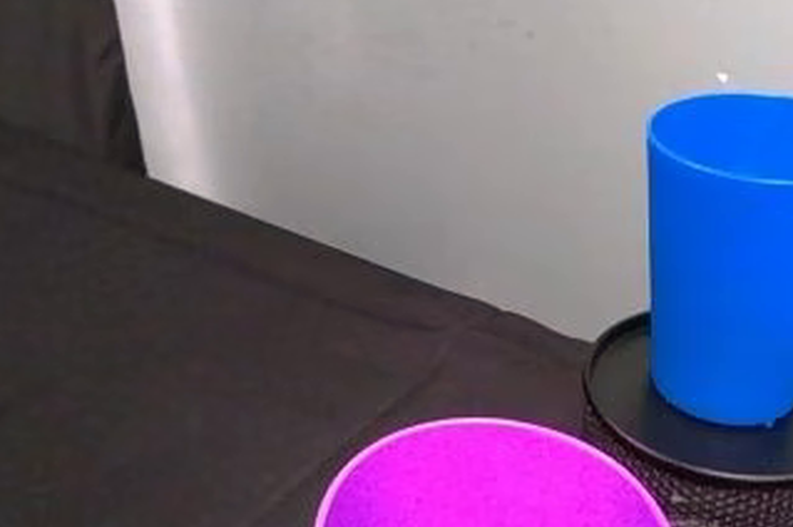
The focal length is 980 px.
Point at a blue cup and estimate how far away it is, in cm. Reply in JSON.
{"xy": [761, 182], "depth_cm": 23.7}
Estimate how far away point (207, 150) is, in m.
1.08
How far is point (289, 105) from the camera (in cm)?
97.4
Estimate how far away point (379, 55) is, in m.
0.88
